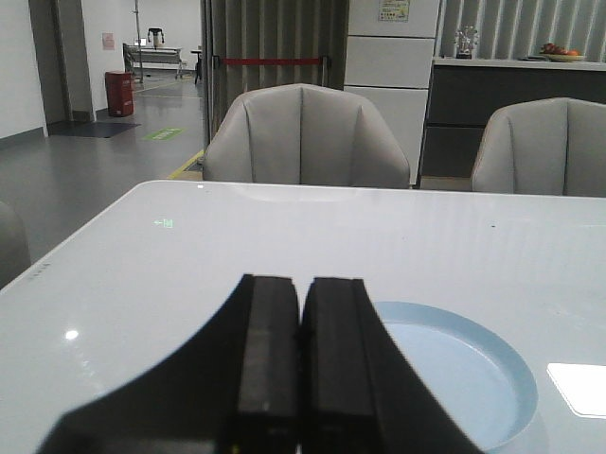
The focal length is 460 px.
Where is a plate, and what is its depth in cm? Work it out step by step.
Pixel: (480, 380)
Edge pixels: (420, 304), (521, 431)
Apparent size = √((521 − 420)² + (431 − 304)²) = 162 px
Real size ≈ 15.3 cm
Depth = focal length × real size ÷ apparent size = 460 × 15.3 ÷ 162 = 43.4 cm
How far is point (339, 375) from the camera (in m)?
0.08
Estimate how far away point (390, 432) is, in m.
0.07
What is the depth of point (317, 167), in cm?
118.5
